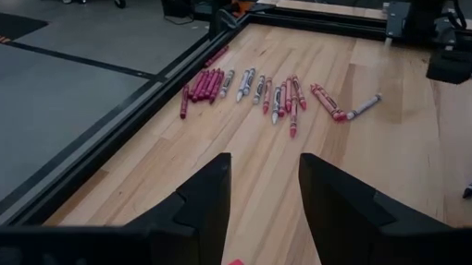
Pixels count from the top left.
from the fingertips, is the grey crayon @ (x=263, y=78) under 60 centimetres away
=> yes
